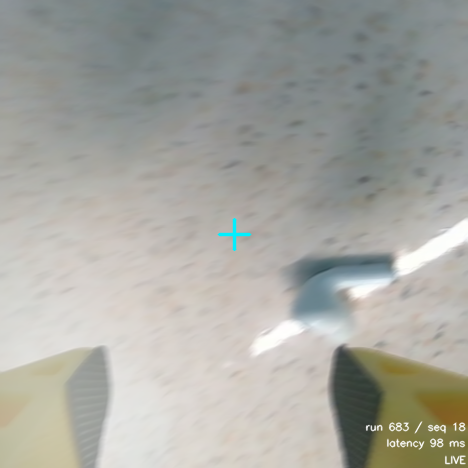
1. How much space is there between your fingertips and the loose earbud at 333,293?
54 mm
